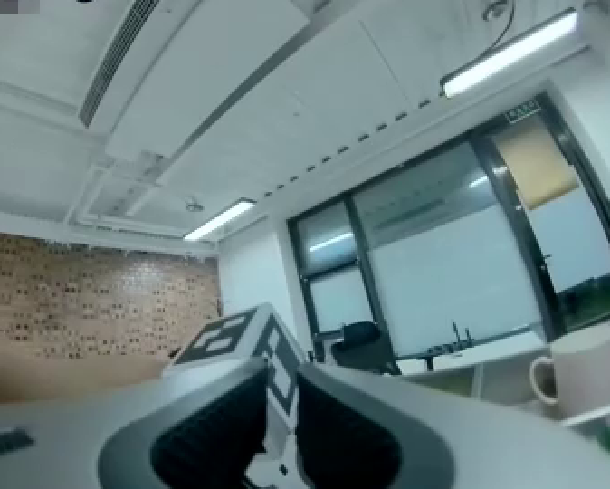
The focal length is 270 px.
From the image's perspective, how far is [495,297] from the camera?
2.464 metres

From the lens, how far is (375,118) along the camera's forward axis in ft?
8.553

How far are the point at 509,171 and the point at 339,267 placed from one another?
7.230 ft

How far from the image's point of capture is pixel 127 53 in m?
1.130

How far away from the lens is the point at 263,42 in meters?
1.278

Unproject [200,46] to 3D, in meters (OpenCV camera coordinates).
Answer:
(-0.563, -1.074, 1.200)

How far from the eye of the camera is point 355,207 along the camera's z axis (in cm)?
340.2

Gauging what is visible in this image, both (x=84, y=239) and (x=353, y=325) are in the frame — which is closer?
(x=353, y=325)

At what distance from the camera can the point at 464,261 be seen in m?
2.663

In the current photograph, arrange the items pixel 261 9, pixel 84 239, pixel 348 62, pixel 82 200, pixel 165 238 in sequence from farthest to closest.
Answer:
pixel 165 238, pixel 84 239, pixel 82 200, pixel 348 62, pixel 261 9

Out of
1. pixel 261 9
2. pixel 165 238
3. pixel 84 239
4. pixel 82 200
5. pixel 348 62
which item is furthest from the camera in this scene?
pixel 165 238

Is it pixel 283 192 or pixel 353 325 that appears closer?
pixel 353 325

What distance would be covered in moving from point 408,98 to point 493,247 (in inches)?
67.81

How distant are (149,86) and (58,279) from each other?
9.186ft

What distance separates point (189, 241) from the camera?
399.8 cm

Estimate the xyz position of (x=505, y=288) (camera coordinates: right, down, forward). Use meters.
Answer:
(2.005, 0.469, 2.416)

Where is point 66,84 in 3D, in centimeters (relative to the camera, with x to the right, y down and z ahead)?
(-168.3, -110.9, 132.9)

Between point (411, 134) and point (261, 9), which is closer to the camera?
point (261, 9)

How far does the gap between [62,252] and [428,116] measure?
4601mm

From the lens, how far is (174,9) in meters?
1.042

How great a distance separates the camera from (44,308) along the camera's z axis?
2.386 metres

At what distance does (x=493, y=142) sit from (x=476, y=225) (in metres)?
0.937

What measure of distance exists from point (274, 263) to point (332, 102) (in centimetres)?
215.5
